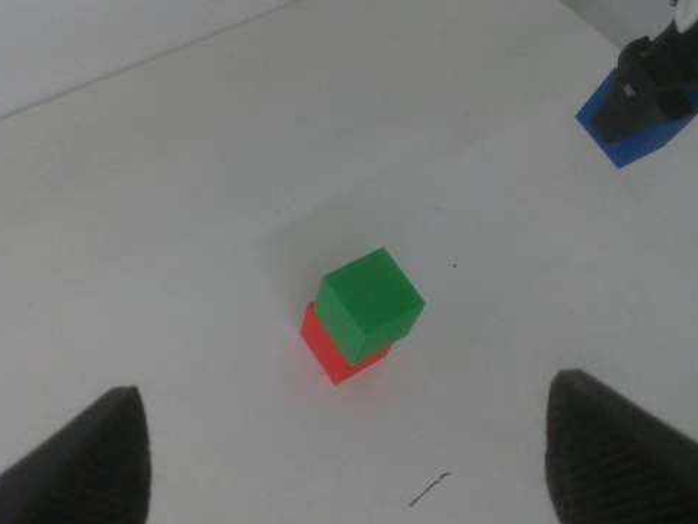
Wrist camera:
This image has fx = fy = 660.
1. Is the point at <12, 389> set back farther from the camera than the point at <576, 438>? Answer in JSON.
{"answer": true}
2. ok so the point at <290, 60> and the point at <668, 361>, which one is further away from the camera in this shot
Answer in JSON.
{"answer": "point at <290, 60>"}
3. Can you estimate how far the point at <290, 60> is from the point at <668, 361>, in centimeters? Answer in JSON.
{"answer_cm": 45.5}
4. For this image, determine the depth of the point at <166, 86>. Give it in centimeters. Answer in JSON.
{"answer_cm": 63.8}
